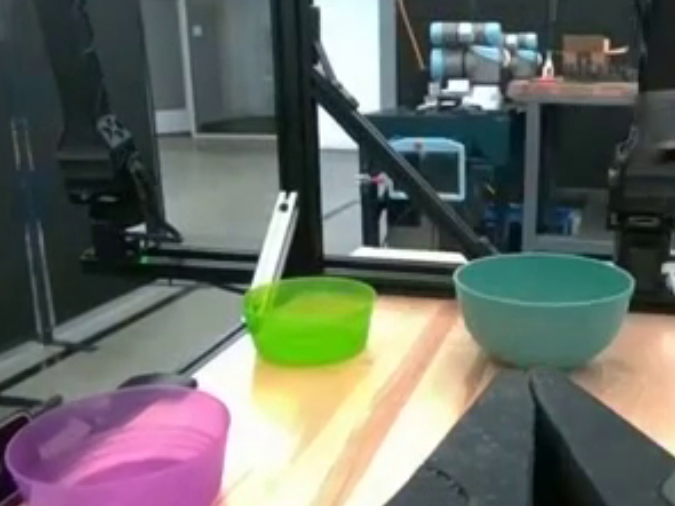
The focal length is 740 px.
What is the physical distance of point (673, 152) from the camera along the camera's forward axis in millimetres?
316

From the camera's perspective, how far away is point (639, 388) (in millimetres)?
544

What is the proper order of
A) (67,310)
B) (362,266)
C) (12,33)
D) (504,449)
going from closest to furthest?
(504,449) < (362,266) < (12,33) < (67,310)

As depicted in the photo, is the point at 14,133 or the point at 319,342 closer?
the point at 319,342

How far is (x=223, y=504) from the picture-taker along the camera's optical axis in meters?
0.43

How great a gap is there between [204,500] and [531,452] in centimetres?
38.1

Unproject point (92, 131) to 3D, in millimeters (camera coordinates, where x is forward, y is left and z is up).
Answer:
(815, 249, 125)

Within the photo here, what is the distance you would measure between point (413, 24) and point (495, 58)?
1.58 metres

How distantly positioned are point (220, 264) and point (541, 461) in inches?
32.41

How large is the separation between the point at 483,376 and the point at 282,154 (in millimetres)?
347

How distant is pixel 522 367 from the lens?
57.6 centimetres

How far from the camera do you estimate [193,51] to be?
178.73 inches

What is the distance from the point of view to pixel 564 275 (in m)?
0.66

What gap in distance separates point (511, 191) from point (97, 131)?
7.981ft

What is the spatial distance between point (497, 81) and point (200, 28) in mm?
2216

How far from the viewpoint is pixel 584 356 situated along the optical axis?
56.2 centimetres

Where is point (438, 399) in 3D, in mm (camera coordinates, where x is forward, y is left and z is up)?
(546, -77, -110)

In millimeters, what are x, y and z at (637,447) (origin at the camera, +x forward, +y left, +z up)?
(73, -31, -20)

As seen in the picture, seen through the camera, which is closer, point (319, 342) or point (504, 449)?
point (504, 449)

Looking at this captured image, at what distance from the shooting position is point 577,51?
9.770ft

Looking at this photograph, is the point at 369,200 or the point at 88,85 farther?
the point at 369,200

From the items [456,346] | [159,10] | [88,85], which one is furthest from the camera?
[159,10]

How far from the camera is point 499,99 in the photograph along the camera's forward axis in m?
2.94
